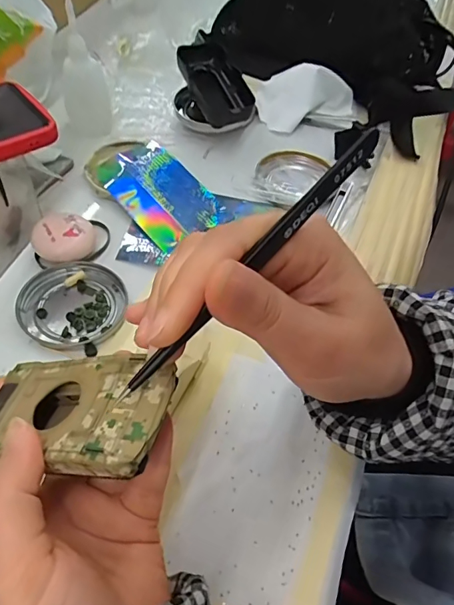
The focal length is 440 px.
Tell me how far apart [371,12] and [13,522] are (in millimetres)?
582

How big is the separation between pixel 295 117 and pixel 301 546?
0.437 m

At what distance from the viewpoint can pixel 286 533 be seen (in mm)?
243

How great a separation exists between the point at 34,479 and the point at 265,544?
0.492 feet

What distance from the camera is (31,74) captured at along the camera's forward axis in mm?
462

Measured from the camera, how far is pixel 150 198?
0.412 meters

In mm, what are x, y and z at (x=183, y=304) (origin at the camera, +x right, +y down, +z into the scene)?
(-14, 1, 146)

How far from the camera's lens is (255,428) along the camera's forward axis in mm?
282

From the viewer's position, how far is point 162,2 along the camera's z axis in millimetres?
680

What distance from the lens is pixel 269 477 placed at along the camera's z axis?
265mm

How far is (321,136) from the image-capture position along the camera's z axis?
50.9cm

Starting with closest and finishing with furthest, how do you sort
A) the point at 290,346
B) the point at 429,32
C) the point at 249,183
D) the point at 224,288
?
the point at 224,288 < the point at 290,346 < the point at 249,183 < the point at 429,32

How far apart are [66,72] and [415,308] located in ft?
1.307

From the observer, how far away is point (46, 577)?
132 millimetres

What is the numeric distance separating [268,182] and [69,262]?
20.1cm

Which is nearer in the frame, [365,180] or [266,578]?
[266,578]

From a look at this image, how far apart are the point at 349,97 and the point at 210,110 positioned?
17.6 centimetres

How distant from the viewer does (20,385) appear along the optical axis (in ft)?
0.645

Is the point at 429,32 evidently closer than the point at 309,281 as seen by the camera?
No

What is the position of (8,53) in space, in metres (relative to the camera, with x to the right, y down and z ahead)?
(-0.199, -0.222, 0.435)

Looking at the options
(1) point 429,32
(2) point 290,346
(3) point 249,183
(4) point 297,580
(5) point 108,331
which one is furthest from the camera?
(1) point 429,32

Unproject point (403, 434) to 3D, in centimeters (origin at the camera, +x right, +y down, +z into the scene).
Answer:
(8.8, 6.7, 21.4)
